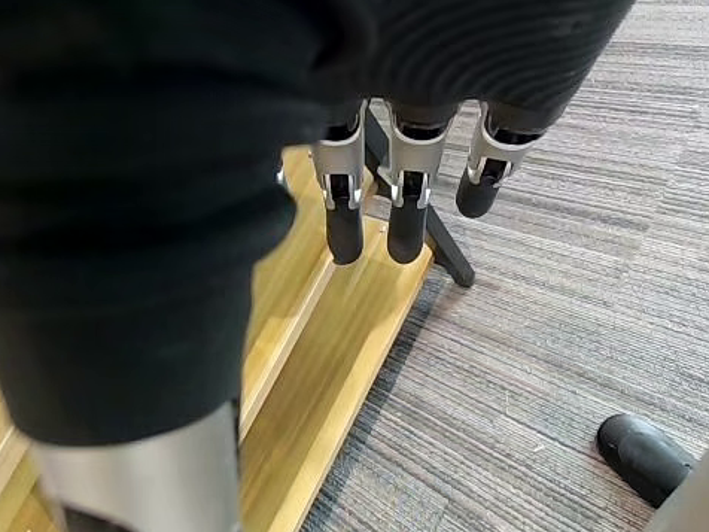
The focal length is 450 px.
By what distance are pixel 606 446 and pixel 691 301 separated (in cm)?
19.4

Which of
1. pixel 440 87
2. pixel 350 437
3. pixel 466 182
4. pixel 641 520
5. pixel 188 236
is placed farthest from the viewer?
pixel 350 437

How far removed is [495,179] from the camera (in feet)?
0.453

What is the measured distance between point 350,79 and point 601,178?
643 mm

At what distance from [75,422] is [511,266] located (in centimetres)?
62.2

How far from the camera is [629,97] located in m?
0.629

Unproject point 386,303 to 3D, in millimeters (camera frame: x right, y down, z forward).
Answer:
(42, 48, 576)

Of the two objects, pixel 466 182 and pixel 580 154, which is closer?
pixel 466 182

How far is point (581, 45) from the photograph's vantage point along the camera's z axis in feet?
0.210

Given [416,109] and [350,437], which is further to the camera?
[350,437]

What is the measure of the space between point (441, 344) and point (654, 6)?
0.604 metres

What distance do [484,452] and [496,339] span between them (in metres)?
0.144

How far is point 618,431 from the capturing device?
1.540ft

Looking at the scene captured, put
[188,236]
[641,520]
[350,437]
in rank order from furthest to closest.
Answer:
[350,437] → [641,520] → [188,236]

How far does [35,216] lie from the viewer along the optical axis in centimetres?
4.4

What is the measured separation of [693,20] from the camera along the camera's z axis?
0.626 metres

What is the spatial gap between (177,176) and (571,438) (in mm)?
571

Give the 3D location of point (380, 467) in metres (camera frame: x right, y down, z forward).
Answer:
(0.036, 0.271, 0.598)

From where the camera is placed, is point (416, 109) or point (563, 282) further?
point (563, 282)

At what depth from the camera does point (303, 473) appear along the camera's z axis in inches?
21.40

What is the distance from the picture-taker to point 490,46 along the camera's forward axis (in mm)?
63

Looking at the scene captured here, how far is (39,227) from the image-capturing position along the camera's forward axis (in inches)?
1.74

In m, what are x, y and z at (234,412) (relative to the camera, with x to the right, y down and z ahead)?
(-0.017, 0.021, 0.065)
